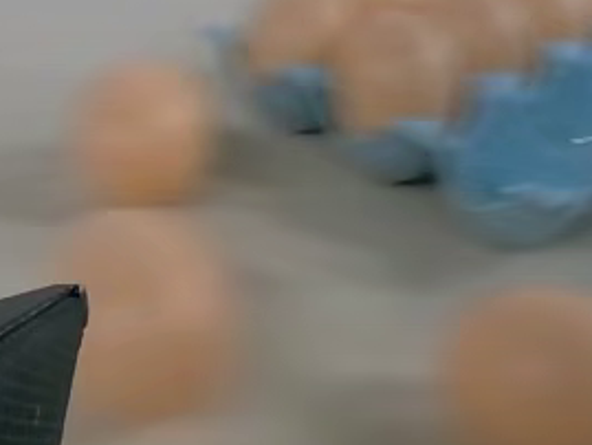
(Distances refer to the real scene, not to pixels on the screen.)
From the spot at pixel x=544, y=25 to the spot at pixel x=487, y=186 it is 0.099 m.
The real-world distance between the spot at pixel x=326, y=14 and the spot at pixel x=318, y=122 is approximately 0.036 m.
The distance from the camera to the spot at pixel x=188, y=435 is 0.169 m.
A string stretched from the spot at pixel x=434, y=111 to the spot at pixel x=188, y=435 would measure 0.134 m.
